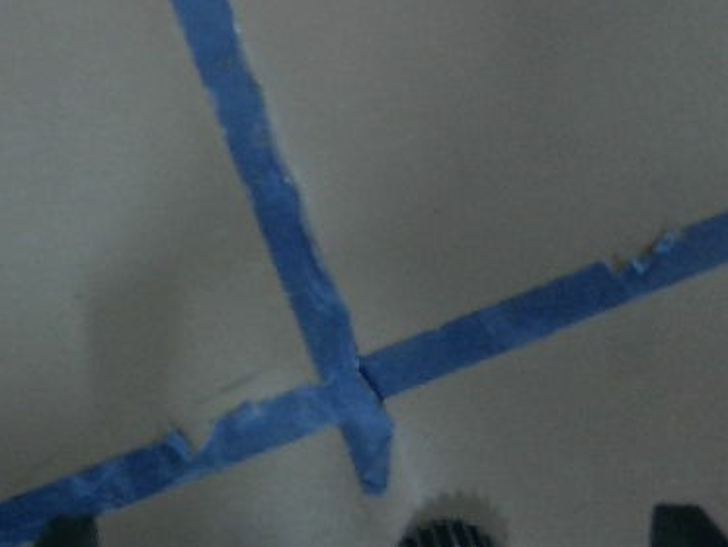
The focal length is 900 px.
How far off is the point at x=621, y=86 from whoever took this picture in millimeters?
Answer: Somewhere near 174 mm.
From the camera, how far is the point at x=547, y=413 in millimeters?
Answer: About 186 mm from the camera.
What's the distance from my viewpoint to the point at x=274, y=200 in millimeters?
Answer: Around 171 mm.
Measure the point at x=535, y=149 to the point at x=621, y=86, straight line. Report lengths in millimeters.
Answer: 20 mm
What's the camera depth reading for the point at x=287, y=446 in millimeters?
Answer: Roughly 181 mm.
